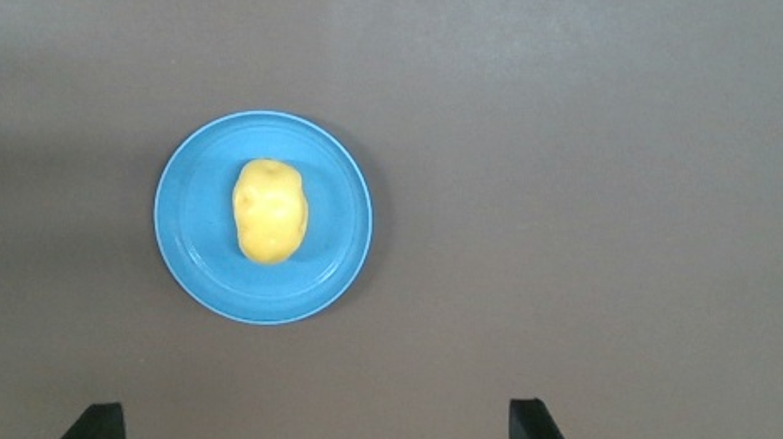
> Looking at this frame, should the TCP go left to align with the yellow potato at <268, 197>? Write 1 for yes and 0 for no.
1
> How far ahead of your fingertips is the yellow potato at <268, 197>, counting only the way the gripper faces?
392 millimeters
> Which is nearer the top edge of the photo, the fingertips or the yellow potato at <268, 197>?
the yellow potato at <268, 197>
